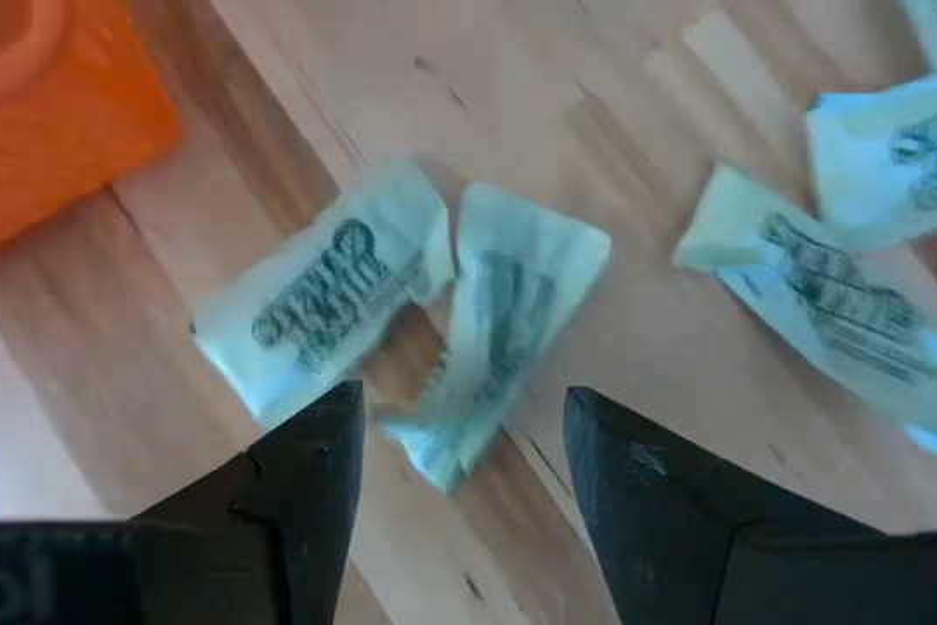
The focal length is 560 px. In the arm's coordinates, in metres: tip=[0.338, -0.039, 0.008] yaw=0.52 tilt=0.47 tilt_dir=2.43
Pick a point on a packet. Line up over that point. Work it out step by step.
Packet: pixel (856, 328)
Spot straight below the gripper: (476, 413)
Offset right in the image ~ 0.072 m
Offset up in the image ~ 0.017 m
Image right, in the arm's axes = (cos(yaw), sin(yaw)) = (cos(0.52), sin(0.52)) = (0.868, 0.497)
Image up, in the arm's axes = (-sin(yaw), cos(yaw)) = (-0.497, 0.868)
Move = offset right * image right + offset up * image up = 0.072 * (0.868, 0.497) + 0.017 * (-0.497, 0.868) = (0.054, 0.051) m
Target = tip + move = (0.338, -0.039) + (0.054, 0.051) = (0.392, 0.012) m
Distance to move = sqrt(0.054**2 + 0.051**2) = 0.074 m
Lined up before moving (within 0.02 m)? 0.074 >= 0.02, so no
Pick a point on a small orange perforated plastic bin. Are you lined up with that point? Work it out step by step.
Small orange perforated plastic bin: pixel (39, 115)
Spot straight below the gripper: (476, 413)
Offset right in the image ~ -0.071 m
Offset up in the image ~ 0.052 m
Image right, in the arm's axes = (cos(yaw), sin(yaw)) = (cos(0.52), sin(0.52)) = (0.868, 0.497)
Image up, in the arm's axes = (-sin(yaw), cos(yaw)) = (-0.497, 0.868)
Move = offset right * image right + offset up * image up = -0.071 * (0.868, 0.497) + 0.052 * (-0.497, 0.868) = (-0.087, 0.010) m
Target = tip + move = (0.338, -0.039) + (-0.087, 0.010) = (0.251, -0.029) m
Distance to move = sqrt((-0.087)**2 + 0.010**2) = 0.088 m
Lined up (within 0.02 m)? 0.088 >= 0.02, so no
